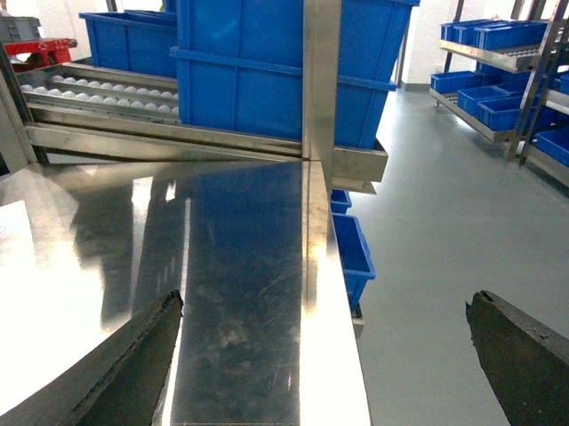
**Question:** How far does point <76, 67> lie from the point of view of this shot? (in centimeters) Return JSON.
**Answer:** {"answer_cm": 110.5}

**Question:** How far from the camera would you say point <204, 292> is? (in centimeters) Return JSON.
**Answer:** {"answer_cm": 39.8}

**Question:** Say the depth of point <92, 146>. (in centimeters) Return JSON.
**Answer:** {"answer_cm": 74.2}

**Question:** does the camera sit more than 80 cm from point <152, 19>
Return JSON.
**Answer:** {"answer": true}

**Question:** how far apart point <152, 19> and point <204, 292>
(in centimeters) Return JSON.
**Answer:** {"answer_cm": 117.9}

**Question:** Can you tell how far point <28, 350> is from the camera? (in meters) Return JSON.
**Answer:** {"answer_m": 0.327}

